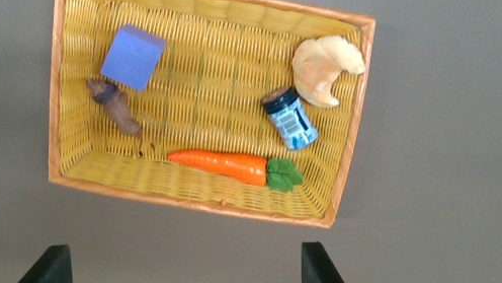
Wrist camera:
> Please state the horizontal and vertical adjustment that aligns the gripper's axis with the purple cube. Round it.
left by 8 cm, up by 9 cm
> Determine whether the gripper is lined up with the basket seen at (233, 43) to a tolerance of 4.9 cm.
no
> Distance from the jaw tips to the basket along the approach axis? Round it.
39 cm
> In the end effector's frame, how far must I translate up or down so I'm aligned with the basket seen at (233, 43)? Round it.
up by 10 cm
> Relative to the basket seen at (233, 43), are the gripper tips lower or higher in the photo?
lower
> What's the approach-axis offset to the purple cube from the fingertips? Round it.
33 cm
